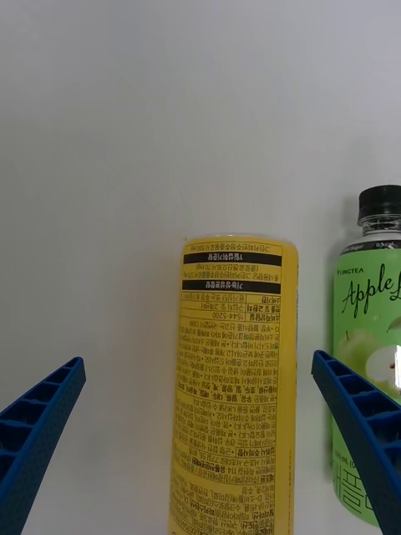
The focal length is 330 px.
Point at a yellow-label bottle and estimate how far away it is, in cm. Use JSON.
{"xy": [234, 411], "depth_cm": 14.4}
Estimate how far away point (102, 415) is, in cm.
18.2
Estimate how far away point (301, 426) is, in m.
0.226
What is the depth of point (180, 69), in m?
0.219
